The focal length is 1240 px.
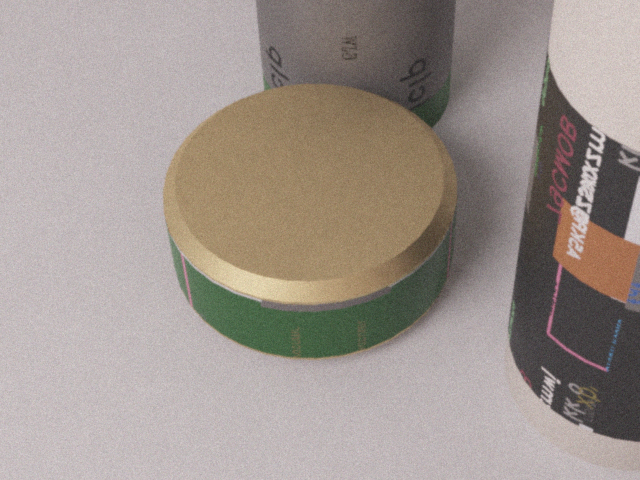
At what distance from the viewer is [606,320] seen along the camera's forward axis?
285 millimetres

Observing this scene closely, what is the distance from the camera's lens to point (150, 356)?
358 mm

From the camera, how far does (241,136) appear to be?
14.36 inches

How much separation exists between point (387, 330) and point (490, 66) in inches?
4.98

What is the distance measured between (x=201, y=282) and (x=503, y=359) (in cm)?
8.9

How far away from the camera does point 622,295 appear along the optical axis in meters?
0.276

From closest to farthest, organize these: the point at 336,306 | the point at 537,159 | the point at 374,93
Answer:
the point at 537,159
the point at 336,306
the point at 374,93

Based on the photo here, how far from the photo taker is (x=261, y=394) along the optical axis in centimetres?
34.8

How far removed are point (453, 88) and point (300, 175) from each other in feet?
0.310

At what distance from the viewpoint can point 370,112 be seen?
0.370 meters

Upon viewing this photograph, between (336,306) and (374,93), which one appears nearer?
(336,306)

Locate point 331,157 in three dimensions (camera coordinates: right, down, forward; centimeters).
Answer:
(0.3, -2.4, 35.8)

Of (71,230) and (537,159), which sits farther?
(71,230)

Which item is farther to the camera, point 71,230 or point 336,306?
point 71,230

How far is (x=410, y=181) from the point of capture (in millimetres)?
351

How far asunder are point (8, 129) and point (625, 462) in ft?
0.754

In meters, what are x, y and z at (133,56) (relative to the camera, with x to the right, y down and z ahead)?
(-0.067, -0.066, 0.442)

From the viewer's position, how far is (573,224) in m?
0.272

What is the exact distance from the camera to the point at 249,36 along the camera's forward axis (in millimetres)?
447

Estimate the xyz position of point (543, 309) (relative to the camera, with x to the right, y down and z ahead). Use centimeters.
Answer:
(5.5, 1.7, 30.2)

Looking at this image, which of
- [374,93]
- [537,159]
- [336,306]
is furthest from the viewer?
[374,93]

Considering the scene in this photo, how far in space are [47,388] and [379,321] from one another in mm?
96

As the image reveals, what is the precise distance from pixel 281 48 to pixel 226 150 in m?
0.044
